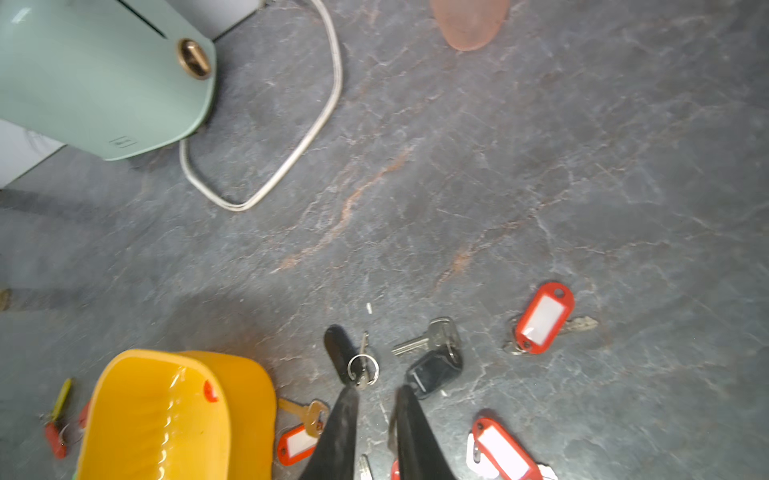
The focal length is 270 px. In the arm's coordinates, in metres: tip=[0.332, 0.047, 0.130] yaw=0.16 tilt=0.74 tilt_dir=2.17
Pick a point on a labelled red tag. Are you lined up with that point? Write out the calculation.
Labelled red tag: pixel (297, 437)
Where the gripper would land if it went straight down: (378, 391)
Gap right in the image ≈ -0.119 m
Gap up in the image ≈ -0.081 m
Image right, in the arm's axes = (cos(yaw), sin(yaw)) = (cos(0.16), sin(0.16)) = (0.987, 0.159)
Image up, in the arm's axes = (-sin(yaw), cos(yaw)) = (-0.159, 0.987)
Move = gap right * image right + gap up * image up = -0.119 * (0.987, 0.159) + (-0.081) * (-0.159, 0.987) = (-0.105, -0.099) m
Target = tip + move = (0.332, 0.047) + (-0.105, -0.099) = (0.227, -0.052) m
Distance to move = sqrt((-0.105)^2 + (-0.099)^2) = 0.144 m
Lined up (within 0.02 m)? 0.144 >= 0.02, so no
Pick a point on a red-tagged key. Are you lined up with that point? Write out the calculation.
Red-tagged key: pixel (551, 307)
Where the gripper would land if it went straight down: (378, 391)
Gap right in the image ≈ 0.080 m
Gap up in the image ≈ 0.025 m
Image right, in the arm's axes = (cos(yaw), sin(yaw)) = (cos(0.16), sin(0.16)) = (0.987, 0.159)
Image up, in the arm's axes = (-sin(yaw), cos(yaw)) = (-0.159, 0.987)
Move = gap right * image right + gap up * image up = 0.080 * (0.987, 0.159) + 0.025 * (-0.159, 0.987) = (0.075, 0.037) m
Target = tip + move = (0.332, 0.047) + (0.075, 0.037) = (0.407, 0.084) m
Distance to move = sqrt(0.075^2 + 0.037^2) = 0.084 m
Lined up (within 0.02 m)? 0.084 >= 0.02, so no
